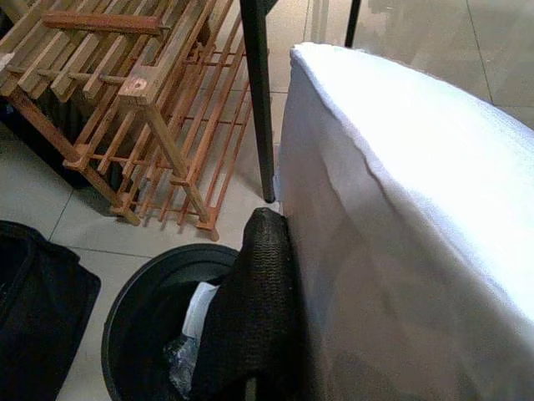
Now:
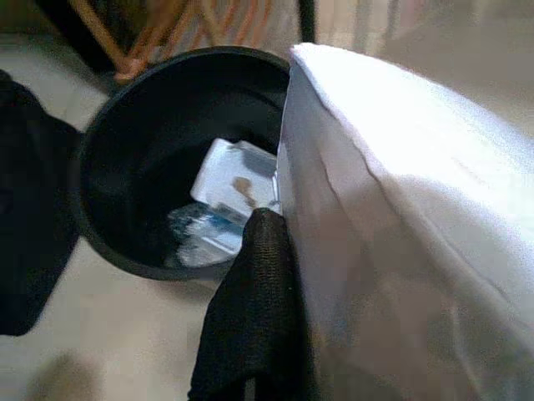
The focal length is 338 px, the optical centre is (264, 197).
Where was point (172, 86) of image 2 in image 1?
[172, 264]
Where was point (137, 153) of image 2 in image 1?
[143, 311]
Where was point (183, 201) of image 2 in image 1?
[173, 334]
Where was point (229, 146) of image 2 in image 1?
[208, 288]
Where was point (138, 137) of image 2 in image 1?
[144, 300]
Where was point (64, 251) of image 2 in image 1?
[62, 366]
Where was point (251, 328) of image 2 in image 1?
on the gripper
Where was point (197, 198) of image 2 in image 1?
[185, 334]
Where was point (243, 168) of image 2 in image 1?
hidden
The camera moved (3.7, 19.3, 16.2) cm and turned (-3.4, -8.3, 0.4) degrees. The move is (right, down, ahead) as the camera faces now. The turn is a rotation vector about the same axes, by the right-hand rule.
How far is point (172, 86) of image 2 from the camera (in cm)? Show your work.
Same point in image 1: (172, 264)
Lens distortion: small
Without the rotation = (172, 264) rotated by (3.4, 8.3, -0.4) degrees = (224, 242)
Parallax in y = 242 - 86 = 156 px
Pixels from centre = 242 - 197 = 45 px
Depth = (focal length * move down - pixels from centre * move ahead) / parallax = (338 * 19.3 - 45 * 16.2) / 156 = (6523.4 - 729) / 156 = 5794.4 / 156 = 37.1 cm
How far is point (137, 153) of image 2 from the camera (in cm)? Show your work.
Same point in image 1: (143, 311)
Lens distortion: small
Without the rotation = (143, 311) rotated by (3.4, 8.3, -0.4) degrees = (198, 286)
Parallax in y = 286 - 153 = 133 px
Pixels from centre = 286 - 197 = 89 px
Depth = (focal length * move down - pixels from centre * move ahead) / parallax = (338 * 19.3 - 89 * 16.2) / 133 = (6523.4 - 1441.8) / 133 = 5081.6 / 133 = 38.2 cm
